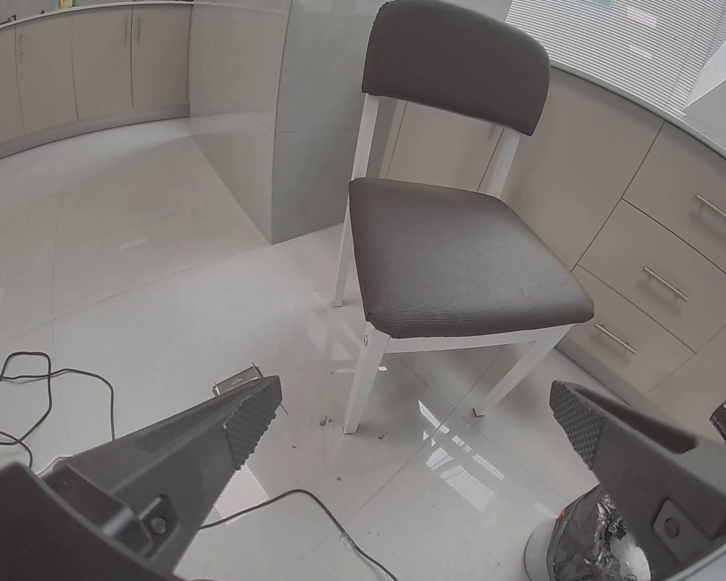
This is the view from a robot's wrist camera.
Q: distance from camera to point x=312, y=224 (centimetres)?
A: Approx. 106.9 centimetres.
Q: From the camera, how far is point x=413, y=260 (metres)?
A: Approx. 0.377 metres.
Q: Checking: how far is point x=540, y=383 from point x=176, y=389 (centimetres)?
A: Approx. 98.8 centimetres.
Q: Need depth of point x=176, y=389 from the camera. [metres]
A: Approx. 0.623 metres.
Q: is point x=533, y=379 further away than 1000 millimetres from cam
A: No.
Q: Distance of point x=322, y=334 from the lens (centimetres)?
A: Approx. 80.7 centimetres.
